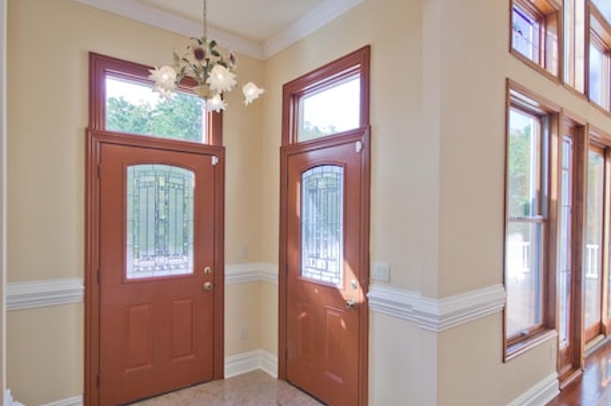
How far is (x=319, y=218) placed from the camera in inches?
128

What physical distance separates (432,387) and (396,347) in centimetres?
39

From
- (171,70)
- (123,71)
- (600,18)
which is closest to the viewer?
(171,70)

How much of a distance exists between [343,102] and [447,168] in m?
1.21

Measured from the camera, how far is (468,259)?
2.40 meters

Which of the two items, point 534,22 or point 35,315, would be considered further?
point 534,22

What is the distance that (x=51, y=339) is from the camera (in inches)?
109

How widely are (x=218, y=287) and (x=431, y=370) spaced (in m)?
2.07

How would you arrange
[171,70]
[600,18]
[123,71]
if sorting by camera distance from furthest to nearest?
[600,18] > [123,71] > [171,70]

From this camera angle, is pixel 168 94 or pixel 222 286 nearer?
pixel 168 94

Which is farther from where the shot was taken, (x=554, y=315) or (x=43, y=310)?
(x=554, y=315)

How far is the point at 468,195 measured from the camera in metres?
2.41

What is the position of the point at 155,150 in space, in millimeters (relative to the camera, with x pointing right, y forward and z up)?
(-1223, 3204, 425)

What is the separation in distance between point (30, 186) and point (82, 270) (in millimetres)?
686

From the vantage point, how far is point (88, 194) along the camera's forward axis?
9.57 ft

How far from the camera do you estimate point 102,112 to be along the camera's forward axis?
3.00 m

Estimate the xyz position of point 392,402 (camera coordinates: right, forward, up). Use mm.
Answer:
(581, 2523, -1327)

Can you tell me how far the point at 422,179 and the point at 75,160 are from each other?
246 centimetres

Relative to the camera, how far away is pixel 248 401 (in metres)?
3.15

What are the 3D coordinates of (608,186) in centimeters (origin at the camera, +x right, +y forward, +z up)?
(349, 440, 19)

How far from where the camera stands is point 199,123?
11.6 feet

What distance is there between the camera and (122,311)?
3.07 meters

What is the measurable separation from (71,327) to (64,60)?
76.4 inches
